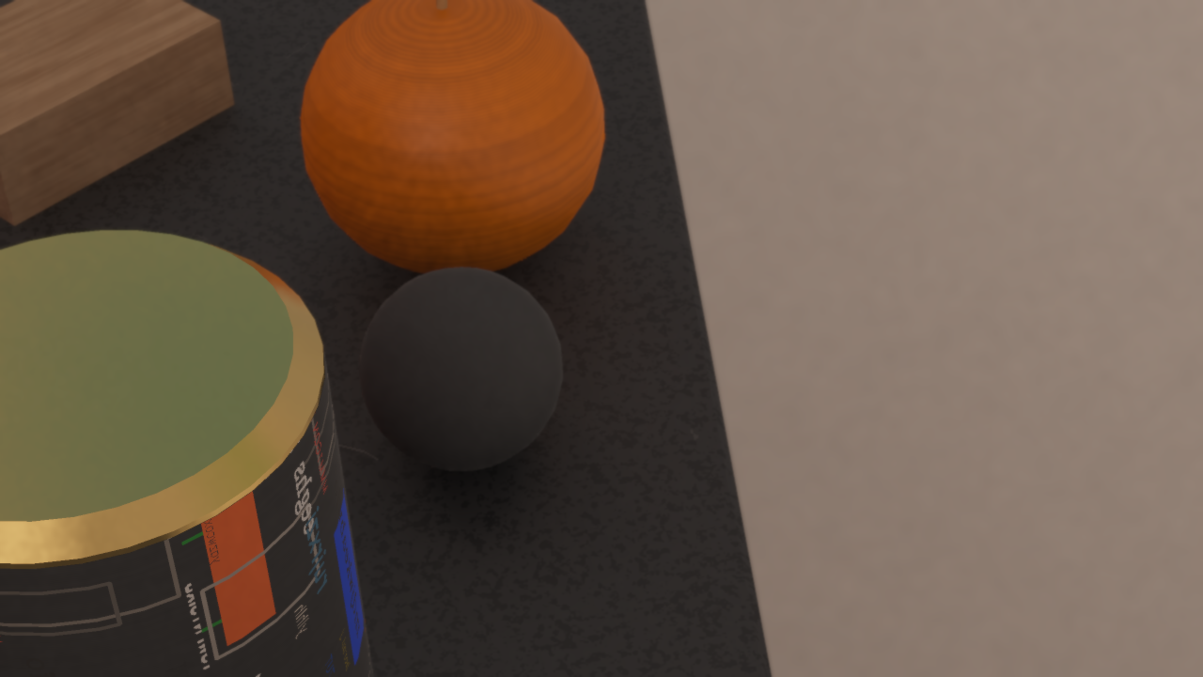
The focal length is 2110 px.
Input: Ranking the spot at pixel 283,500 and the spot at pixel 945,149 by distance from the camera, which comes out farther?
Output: the spot at pixel 945,149
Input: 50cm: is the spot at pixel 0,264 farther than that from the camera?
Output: no
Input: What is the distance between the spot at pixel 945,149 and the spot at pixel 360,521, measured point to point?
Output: 134.7cm
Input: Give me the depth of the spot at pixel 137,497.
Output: 28.8cm
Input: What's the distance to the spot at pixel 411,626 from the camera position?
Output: 41.7cm
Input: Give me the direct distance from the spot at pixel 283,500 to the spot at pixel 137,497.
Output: 2.3cm
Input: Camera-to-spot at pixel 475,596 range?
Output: 42.3cm
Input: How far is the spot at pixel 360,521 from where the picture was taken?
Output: 44.0cm
